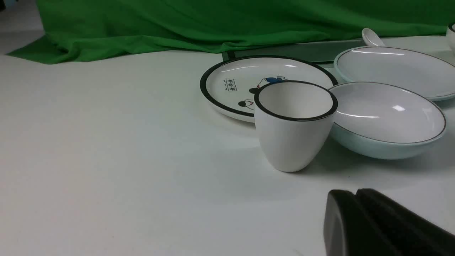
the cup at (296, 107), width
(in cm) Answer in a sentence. The width of the cup at (296, 107) is 6.7 centimetres.
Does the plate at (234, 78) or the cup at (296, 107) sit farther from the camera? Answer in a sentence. Comparing how far the plate at (234, 78) and the cup at (296, 107) are from the camera, the farther is the plate.
